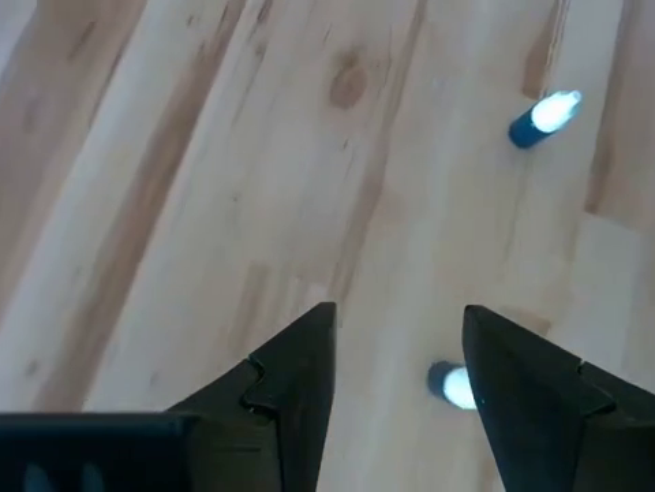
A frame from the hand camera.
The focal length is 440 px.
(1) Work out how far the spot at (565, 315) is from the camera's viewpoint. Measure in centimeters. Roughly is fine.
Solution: Approx. 24 cm
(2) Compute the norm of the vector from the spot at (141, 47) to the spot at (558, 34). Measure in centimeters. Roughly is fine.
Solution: Approx. 25 cm
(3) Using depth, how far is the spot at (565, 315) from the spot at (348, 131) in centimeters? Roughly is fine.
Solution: Approx. 16 cm
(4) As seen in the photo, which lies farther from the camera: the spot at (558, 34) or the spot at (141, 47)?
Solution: The spot at (558, 34)
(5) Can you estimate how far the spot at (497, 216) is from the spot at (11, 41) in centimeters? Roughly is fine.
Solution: Approx. 26 cm
